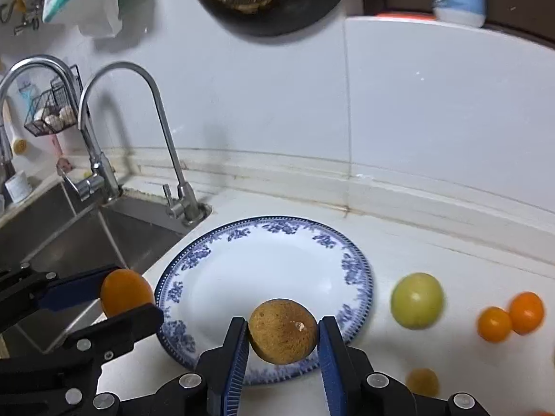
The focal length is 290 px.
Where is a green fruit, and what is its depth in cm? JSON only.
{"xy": [416, 301], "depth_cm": 21.7}
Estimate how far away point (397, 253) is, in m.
0.31
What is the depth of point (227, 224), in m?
0.36
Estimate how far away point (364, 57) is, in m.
0.26
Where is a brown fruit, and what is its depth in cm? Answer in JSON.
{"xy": [282, 330], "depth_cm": 10.6}
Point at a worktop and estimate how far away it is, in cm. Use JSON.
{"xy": [492, 252], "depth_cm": 29.0}
